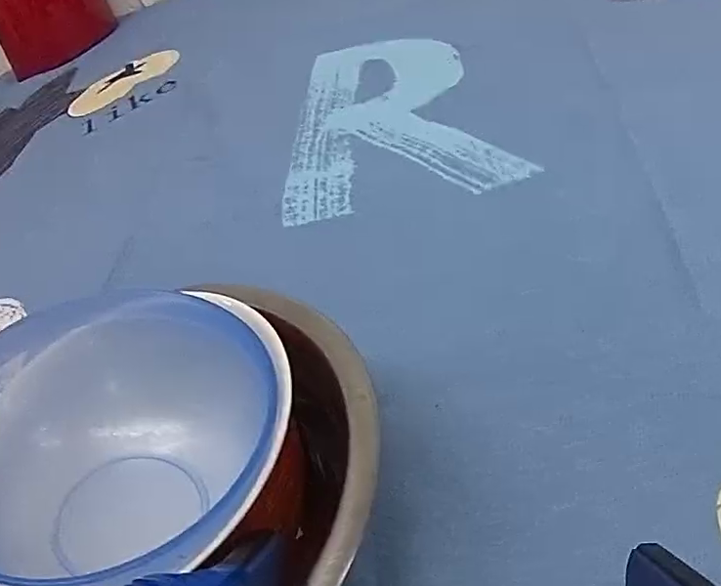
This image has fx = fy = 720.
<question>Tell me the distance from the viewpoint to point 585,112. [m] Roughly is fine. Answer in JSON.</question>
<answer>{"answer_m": 0.33}</answer>
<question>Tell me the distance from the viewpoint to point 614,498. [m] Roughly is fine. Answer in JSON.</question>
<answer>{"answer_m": 0.18}</answer>
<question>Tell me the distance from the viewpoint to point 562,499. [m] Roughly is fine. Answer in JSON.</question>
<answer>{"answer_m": 0.18}</answer>
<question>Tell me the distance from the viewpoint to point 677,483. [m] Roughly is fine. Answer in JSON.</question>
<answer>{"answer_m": 0.18}</answer>
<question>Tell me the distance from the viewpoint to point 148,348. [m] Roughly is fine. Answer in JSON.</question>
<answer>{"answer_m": 0.16}</answer>
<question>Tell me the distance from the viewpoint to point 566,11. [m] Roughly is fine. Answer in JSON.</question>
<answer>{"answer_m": 0.43}</answer>
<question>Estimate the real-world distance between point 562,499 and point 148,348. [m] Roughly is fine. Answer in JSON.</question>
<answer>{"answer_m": 0.11}</answer>
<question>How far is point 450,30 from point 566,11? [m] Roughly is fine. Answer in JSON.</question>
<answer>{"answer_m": 0.07}</answer>
